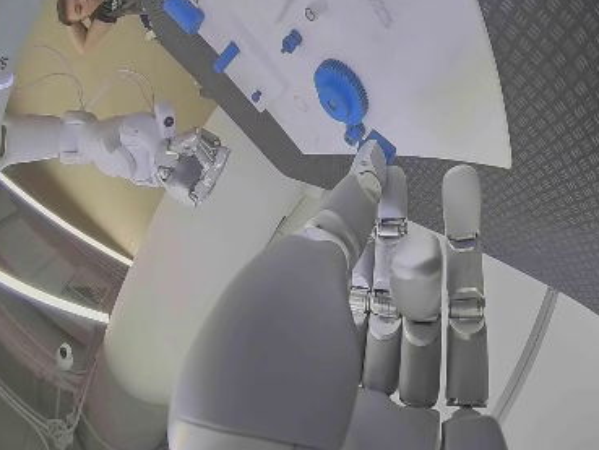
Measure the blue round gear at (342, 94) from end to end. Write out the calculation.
True size: about 5.7 cm
Edges: (325, 60), (356, 123)
Size in the image = sqrt((356 - 325)^2 + (123 - 60)^2) = 70 px
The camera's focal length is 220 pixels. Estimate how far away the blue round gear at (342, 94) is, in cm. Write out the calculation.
Distance = focal length * true size / size in the image = 220 * 5.7 / 70 = 17.9 cm
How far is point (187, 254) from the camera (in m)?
1.275
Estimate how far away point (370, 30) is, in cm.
12.2
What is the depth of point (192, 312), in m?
1.358
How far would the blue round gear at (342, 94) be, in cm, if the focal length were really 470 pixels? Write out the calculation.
Distance = focal length * true size / size in the image = 470 * 5.7 / 70 = 38.3 cm
